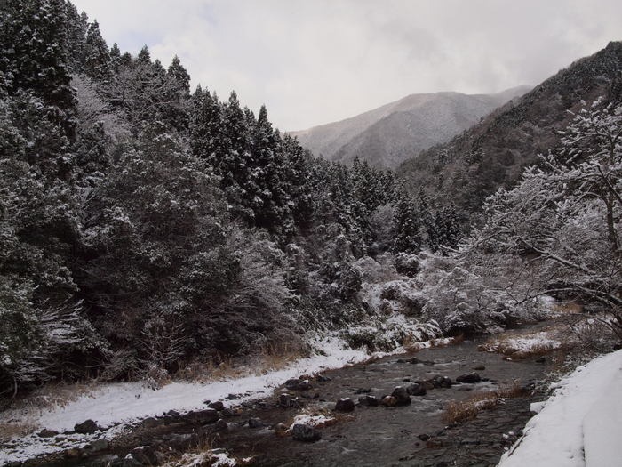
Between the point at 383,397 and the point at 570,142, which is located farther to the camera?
the point at 383,397

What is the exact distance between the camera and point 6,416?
1216 centimetres

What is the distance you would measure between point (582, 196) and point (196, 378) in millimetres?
15564

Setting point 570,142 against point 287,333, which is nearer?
point 570,142

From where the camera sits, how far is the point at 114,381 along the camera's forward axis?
54.4ft

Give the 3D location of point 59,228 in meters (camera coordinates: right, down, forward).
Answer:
(-9.38, -0.20, 15.34)

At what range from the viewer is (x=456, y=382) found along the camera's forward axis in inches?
706

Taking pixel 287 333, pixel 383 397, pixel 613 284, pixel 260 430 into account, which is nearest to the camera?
pixel 613 284

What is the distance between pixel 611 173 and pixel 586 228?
1735 mm

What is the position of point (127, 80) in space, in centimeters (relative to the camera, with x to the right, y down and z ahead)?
(-1772, -1476, 3966)

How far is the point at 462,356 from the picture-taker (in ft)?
79.0

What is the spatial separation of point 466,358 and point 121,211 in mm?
19410

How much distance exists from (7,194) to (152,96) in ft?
103

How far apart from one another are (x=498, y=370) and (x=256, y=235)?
15.4 meters

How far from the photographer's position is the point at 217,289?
18672mm

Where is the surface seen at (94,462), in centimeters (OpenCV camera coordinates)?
(-544, 574, 1033)

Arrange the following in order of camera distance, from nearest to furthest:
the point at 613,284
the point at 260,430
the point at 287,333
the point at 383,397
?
the point at 613,284
the point at 260,430
the point at 383,397
the point at 287,333

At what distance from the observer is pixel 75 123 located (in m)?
21.7

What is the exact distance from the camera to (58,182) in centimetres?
1686

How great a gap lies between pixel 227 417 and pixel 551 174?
12.8 m

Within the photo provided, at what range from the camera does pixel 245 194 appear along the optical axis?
1256 inches

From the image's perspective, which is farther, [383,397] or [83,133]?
[83,133]

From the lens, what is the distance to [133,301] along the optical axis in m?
17.6
